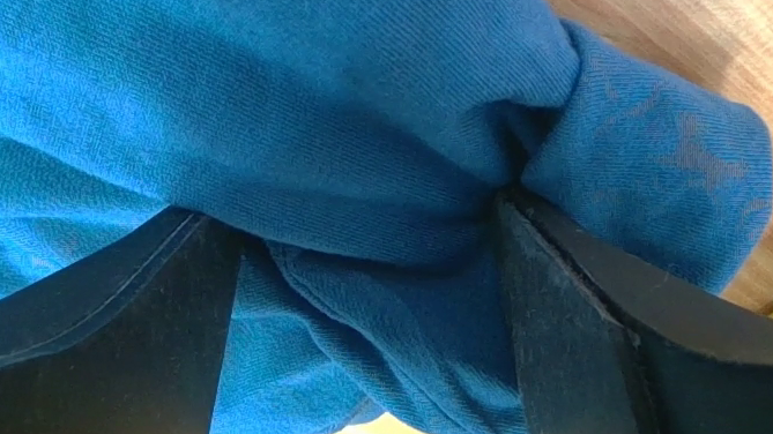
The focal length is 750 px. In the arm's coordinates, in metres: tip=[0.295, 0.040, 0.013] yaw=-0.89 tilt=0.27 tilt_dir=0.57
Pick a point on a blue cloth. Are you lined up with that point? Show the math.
Blue cloth: at (166, 44)
Where the gripper would land: (370, 194)
Offset right in the image ≈ -0.031 m
Offset up in the image ≈ 0.041 m
Image right, in the arm's axes = (cos(yaw), sin(yaw)) = (cos(-0.89), sin(-0.89)) = (0.629, -0.777)
Image up, in the arm's axes = (-sin(yaw), cos(yaw)) = (0.777, 0.629)
Move = offset right × image right + offset up × image up = -0.031 × (0.629, -0.777) + 0.041 × (0.777, 0.629) = (0.012, 0.050) m
Target = tip + move = (0.295, 0.040) + (0.012, 0.050) = (0.307, 0.090) m
Distance to move = √(0.012² + 0.050²) = 0.051 m
Lined up (within 0.02 m)? 0.051 ≥ 0.02, so no
